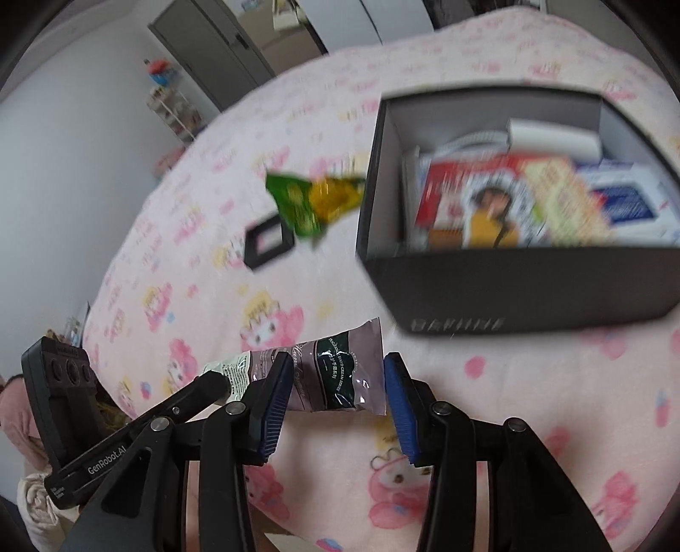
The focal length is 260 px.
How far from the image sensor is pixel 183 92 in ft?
5.941

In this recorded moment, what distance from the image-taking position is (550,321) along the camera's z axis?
143 millimetres

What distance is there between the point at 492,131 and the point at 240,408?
351 mm

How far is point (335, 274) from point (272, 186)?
14.9 cm

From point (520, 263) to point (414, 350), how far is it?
117 millimetres

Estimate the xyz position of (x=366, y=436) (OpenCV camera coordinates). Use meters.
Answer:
(0.023, 0.111, 0.176)

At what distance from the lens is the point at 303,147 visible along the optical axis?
425 millimetres

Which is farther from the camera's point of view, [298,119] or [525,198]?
[298,119]

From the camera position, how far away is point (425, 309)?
0.165m

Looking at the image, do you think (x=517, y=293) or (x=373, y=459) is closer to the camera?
(x=517, y=293)

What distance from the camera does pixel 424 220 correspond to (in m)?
0.202

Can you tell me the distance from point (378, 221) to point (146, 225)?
2.709 feet

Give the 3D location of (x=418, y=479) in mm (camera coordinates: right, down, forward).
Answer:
(58, 134, 144)

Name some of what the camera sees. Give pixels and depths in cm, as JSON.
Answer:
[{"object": "dark open box", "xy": [523, 289], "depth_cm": 12.0}, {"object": "small shelf", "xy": [174, 111], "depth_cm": 171.8}]

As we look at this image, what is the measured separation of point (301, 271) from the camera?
28.2 centimetres

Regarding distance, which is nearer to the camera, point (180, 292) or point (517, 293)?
point (517, 293)

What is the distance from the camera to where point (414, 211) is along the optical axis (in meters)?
0.217

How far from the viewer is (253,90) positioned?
2.067 m
